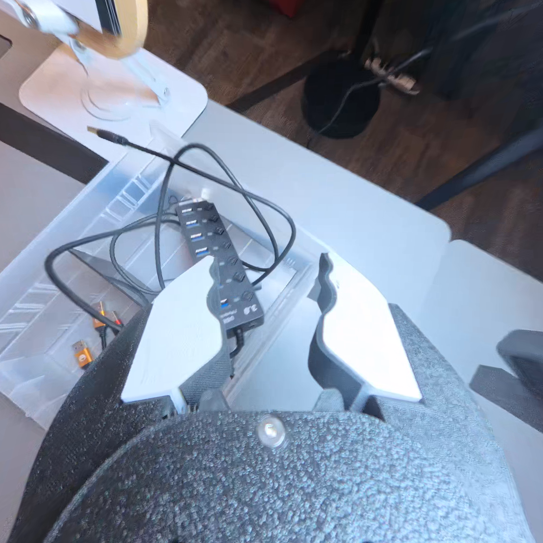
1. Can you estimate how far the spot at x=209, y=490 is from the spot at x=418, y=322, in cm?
About 34.8 cm
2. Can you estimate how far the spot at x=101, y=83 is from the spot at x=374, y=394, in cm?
About 47.2 cm
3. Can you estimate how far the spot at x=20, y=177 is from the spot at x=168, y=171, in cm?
About 24.5 cm
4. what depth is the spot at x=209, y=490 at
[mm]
About 42 mm
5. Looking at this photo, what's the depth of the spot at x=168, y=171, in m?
About 0.230 m
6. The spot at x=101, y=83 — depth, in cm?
About 31.8 cm
